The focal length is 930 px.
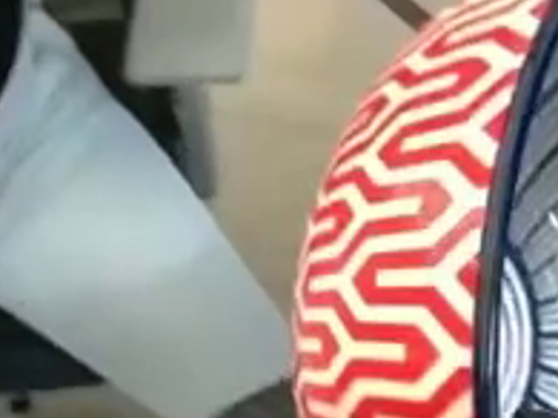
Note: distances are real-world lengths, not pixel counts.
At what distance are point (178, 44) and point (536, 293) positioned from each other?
2.315 feet

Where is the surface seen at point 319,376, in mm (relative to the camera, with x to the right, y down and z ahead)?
(5, 20, 110)

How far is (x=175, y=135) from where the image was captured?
958mm

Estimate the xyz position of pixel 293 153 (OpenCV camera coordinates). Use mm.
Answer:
(30, -99, 1745)

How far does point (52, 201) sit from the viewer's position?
30.80 inches

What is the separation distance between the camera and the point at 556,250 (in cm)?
16.9

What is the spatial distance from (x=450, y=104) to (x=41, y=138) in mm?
715

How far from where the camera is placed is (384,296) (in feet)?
0.339

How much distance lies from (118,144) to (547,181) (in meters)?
0.689

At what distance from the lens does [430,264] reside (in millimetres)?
99

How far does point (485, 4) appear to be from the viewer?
0.119 meters

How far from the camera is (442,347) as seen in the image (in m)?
0.096

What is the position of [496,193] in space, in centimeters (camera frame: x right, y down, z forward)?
(2.3, -0.2, 9.7)

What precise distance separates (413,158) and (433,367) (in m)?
0.025

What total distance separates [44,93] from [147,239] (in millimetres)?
145

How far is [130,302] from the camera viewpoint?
30.67 inches

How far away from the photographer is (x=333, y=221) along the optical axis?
0.115 metres
